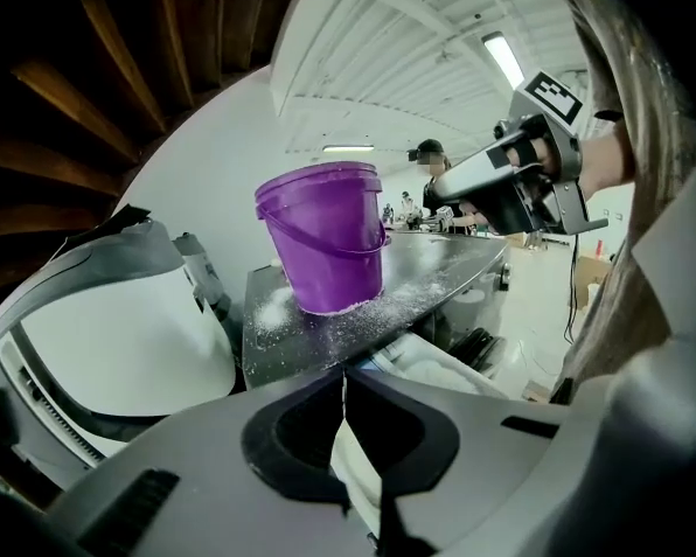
### In this picture, how far from the camera is pixel (196, 377)?
around 23.5 cm

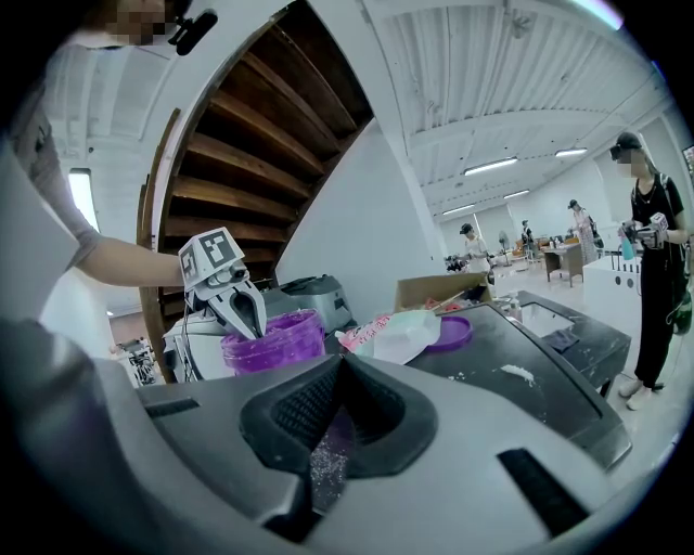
### In this picture, how far from the camera is pixel (413, 167)?
around 253.7 cm

